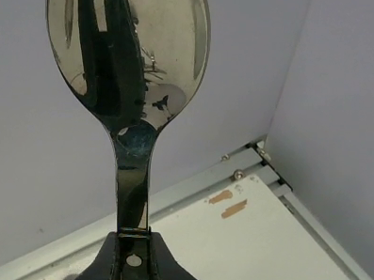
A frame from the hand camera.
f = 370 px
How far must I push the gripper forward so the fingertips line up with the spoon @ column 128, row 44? About 0.5 in.
